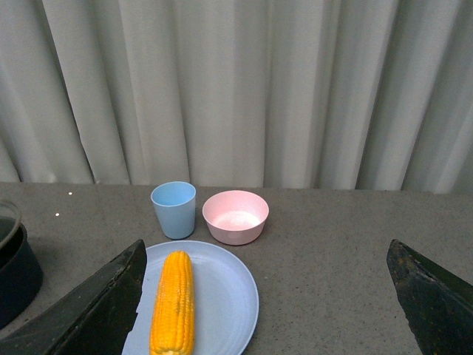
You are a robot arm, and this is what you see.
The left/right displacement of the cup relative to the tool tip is 11.2 cm left.
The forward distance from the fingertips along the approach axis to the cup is 31.9 cm.
